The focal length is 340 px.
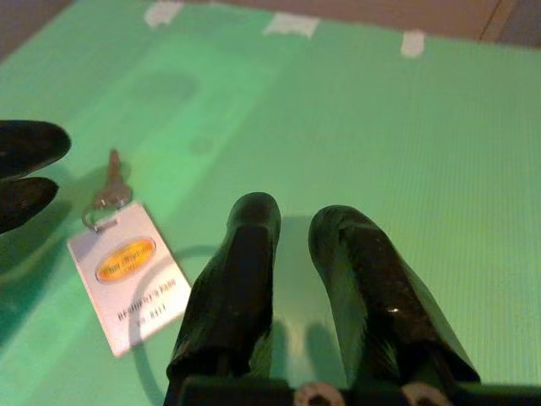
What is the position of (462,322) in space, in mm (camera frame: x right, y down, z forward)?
(90, 58, 161)

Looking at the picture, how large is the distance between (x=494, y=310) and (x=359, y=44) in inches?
9.06

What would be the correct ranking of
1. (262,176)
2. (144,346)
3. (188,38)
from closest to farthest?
(144,346), (262,176), (188,38)

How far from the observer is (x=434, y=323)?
6.2 cm

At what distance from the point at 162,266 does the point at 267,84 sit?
0.165 meters

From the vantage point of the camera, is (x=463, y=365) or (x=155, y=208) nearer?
(x=463, y=365)

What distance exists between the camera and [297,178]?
21.6 cm

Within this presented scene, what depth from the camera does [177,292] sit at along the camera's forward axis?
0.178 metres

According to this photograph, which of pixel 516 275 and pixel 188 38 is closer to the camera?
pixel 516 275

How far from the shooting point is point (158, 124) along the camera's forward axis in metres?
0.256

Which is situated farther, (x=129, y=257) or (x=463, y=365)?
(x=129, y=257)

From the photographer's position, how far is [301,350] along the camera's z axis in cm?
15.6

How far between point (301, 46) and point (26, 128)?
0.224m

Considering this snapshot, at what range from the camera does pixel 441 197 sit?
0.201 m

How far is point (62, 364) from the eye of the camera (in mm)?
164

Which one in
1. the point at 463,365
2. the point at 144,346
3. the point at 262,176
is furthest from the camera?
the point at 262,176

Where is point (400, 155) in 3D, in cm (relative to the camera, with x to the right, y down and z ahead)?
(8.3, -2.8, 22.0)

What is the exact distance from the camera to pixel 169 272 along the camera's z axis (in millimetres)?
185

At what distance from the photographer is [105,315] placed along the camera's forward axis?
0.572ft

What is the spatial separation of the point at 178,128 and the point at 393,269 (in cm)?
21.7

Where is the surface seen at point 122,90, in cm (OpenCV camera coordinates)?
(-12.2, -9.0, 28.4)

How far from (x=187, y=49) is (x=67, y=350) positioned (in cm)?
25.6

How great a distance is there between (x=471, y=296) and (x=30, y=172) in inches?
8.51
